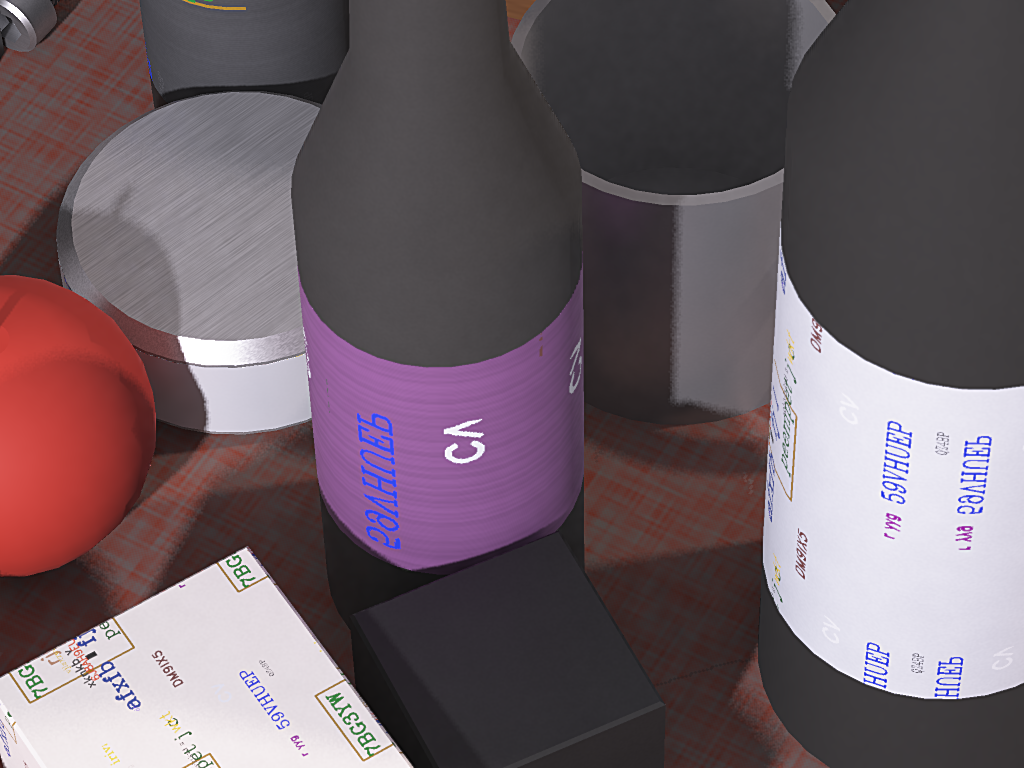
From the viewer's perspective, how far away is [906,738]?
88.2cm

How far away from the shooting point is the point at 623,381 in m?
0.953

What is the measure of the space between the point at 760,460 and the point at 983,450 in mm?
164

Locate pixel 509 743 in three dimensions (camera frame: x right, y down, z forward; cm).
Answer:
(-0.1, 7.6, 85.0)

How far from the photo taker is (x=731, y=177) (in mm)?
1004

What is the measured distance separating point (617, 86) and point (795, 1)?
58mm

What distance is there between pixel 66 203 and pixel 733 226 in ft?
0.549

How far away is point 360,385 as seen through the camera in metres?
0.843

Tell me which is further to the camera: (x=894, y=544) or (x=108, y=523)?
(x=108, y=523)

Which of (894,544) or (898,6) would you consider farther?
(894,544)

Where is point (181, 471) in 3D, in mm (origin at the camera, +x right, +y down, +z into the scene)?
(-78, 21, 957)

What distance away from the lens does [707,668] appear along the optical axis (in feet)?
3.022

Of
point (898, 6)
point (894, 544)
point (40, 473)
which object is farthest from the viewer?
point (40, 473)

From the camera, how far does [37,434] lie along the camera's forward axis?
89.4cm

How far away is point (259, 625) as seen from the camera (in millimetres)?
855

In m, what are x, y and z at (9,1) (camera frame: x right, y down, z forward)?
(-0.128, -0.097, 1.025)

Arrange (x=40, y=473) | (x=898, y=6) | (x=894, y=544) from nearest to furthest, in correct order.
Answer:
(x=898, y=6) → (x=894, y=544) → (x=40, y=473)

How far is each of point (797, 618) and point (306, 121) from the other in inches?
7.50

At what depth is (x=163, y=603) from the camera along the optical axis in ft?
2.818

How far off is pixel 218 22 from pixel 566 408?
0.528ft

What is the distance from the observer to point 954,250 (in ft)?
2.461

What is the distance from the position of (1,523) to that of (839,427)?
20.3 centimetres
